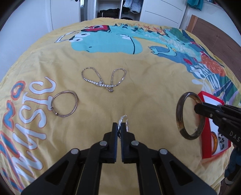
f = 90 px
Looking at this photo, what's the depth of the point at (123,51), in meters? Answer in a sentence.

From the lens, the point at (123,51) is about 0.306 m away.

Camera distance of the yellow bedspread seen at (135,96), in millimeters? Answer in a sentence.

The yellow bedspread seen at (135,96) lies at roughly 206 mm from the camera.

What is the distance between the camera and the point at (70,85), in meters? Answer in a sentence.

The point at (70,85) has a depth from the camera of 0.204 m.

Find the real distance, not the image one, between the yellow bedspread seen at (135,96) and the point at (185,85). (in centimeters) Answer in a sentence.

Taking depth into account, the yellow bedspread seen at (135,96) and the point at (185,85) are 19.4 cm apart.

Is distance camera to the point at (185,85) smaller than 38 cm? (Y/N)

Y

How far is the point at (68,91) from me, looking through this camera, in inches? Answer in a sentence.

Seen from the camera, the point at (68,91) lies at a depth of 7.6 in.

